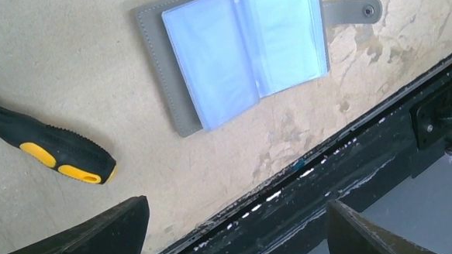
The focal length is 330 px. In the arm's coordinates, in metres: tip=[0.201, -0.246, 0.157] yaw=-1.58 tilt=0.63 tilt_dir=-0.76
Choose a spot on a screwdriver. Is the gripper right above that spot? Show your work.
Screwdriver: pixel (63, 150)
Spot straight below the gripper: (159, 115)
Offset right in the picture ~ -0.071 m
Offset up in the picture ~ -0.008 m
Picture right, in the arm's axes = (cos(yaw), sin(yaw)) = (cos(-1.58), sin(-1.58)) = (-0.009, -1.000)
Picture up, in the arm's axes = (-sin(yaw), cos(yaw)) = (1.000, -0.009)
Move = offset right * picture right + offset up * picture up = -0.071 * (-0.009, -1.000) + (-0.008) * (1.000, -0.009) = (-0.007, 0.071) m
New position = tip + move = (0.201, -0.246) + (-0.007, 0.071) = (0.194, -0.175) m
Distance to move = sqrt((-0.007)**2 + 0.071**2) = 0.071 m
Lined up (within 0.02 m)? 0.071 >= 0.02, so no
